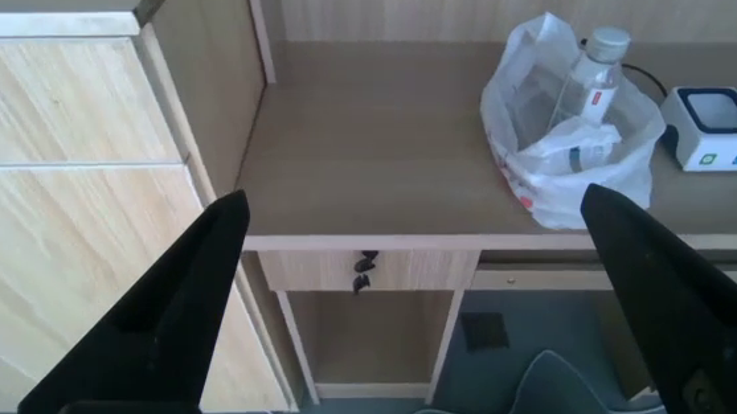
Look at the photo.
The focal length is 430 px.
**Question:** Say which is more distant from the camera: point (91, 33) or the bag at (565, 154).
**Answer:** bag at (565, 154)

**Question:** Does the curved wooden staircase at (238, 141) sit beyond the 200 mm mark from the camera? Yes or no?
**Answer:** not in frame

